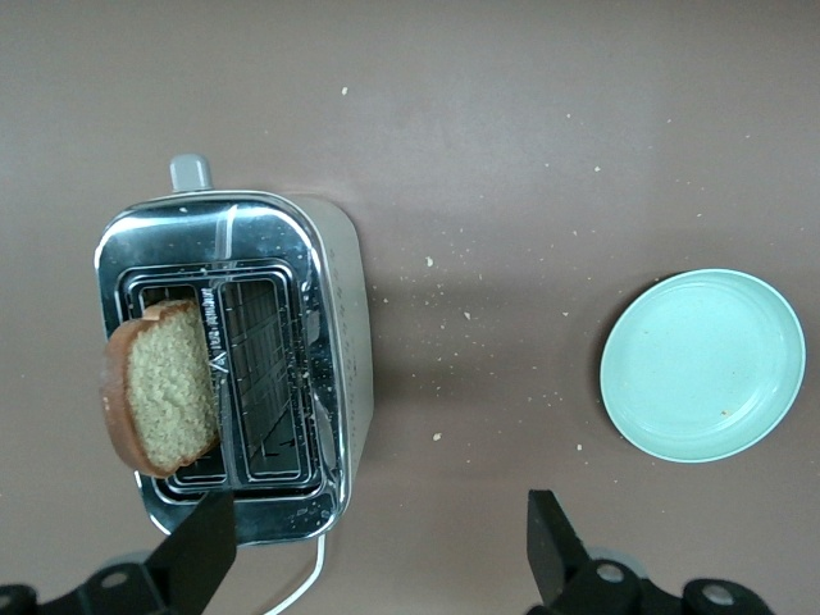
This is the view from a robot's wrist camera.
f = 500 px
Where does the bread slice sit laterally compared with the fingertips? Measure in centimeters. left 14.6
Euclidean distance, fingertips → the toaster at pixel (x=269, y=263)? Measure in centimeters. Leave out the unit. 19.1
How much reach is still needed along the approach axis to get level with the bread slice? Measure in centimeters. Leave out the unit. 13.9
